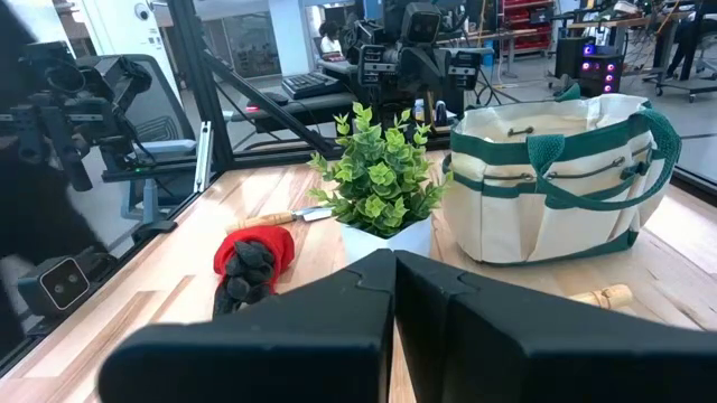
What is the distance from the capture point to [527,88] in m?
4.627

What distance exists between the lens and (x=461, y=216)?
0.355 meters

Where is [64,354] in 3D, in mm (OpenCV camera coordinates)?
(-270, 138, 330)

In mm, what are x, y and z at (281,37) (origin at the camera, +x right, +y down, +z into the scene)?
(-941, -2014, 4391)

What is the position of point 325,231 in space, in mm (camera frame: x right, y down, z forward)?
(-45, 36, 483)

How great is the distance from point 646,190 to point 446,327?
330mm

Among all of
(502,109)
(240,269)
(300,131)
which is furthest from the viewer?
(300,131)

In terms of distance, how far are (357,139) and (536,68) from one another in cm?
534.3

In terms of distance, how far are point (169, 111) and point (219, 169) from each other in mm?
1287

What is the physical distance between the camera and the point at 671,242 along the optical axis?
0.376 meters

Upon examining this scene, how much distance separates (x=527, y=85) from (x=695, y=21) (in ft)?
5.710

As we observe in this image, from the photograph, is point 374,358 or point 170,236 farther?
point 170,236

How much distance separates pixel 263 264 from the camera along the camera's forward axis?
1.150 feet

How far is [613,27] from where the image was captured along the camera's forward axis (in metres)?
4.197

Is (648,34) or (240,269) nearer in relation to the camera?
(240,269)

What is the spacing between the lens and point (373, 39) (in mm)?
606

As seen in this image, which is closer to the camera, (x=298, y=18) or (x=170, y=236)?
(x=170, y=236)

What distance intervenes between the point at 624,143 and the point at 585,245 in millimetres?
102

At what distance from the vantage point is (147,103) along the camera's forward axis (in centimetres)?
172.5

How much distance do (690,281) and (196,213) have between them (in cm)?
62.0

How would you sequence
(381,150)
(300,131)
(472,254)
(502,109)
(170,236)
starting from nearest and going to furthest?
(381,150) < (472,254) < (502,109) < (170,236) < (300,131)

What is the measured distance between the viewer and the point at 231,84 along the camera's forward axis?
2.318 ft

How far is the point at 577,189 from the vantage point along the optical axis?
0.984 feet
